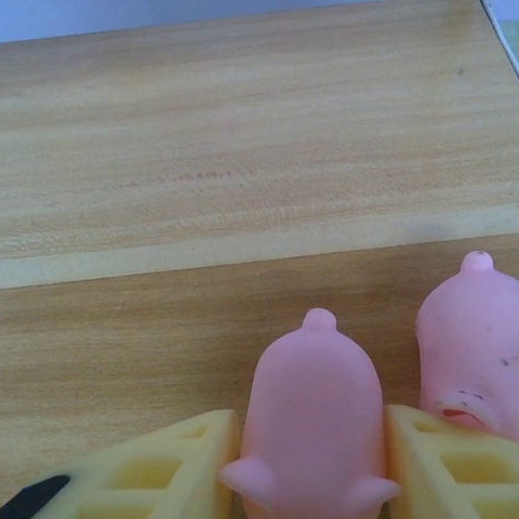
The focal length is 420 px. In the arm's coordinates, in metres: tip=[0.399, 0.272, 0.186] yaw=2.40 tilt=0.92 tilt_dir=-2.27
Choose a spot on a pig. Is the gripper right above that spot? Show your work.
Pig: pixel (315, 400)
Where the gripper would land: (309, 425)
Offset right in the image ≈ 0.002 m
Offset up in the image ≈ 0.003 m
Image right, in the arm's axes = (cos(yaw), sin(yaw)) = (cos(2.40), sin(2.40)) = (-0.737, 0.675)
Image up, in the arm's axes = (-sin(yaw), cos(yaw)) = (-0.675, -0.737)
Move = offset right * image right + offset up * image up = 0.002 * (-0.737, 0.675) + 0.003 * (-0.675, -0.737) = (-0.003, -0.001) m
Target = tip + move = (0.399, 0.272) + (-0.003, -0.001) = (0.396, 0.271) m
Distance to move = sqrt((-0.003)^2 + (-0.001)^2) = 0.003 m
Lined up (within 0.02 m)? 0.003 < 0.02, so yes
